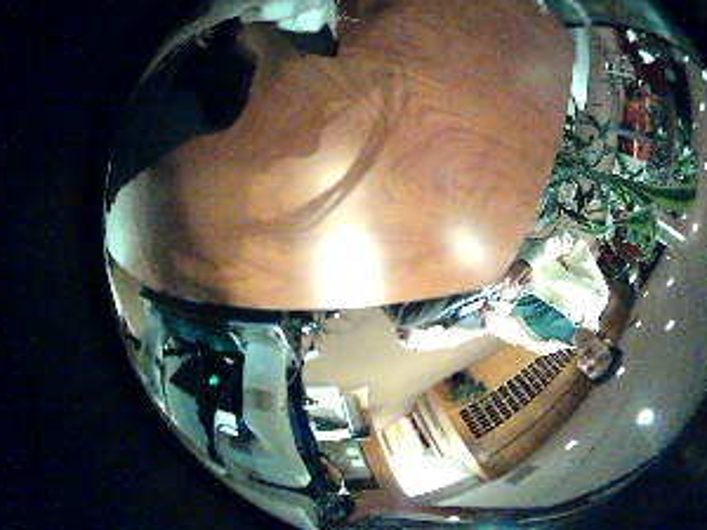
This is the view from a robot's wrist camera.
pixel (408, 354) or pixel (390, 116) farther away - Pixel (408, 354)
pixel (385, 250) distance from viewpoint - 222 millimetres
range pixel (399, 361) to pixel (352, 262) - 2451 millimetres
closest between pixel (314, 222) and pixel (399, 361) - Pixel (314, 222)
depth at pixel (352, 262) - 228 millimetres
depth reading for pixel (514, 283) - 461 millimetres
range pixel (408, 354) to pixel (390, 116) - 2482 millimetres
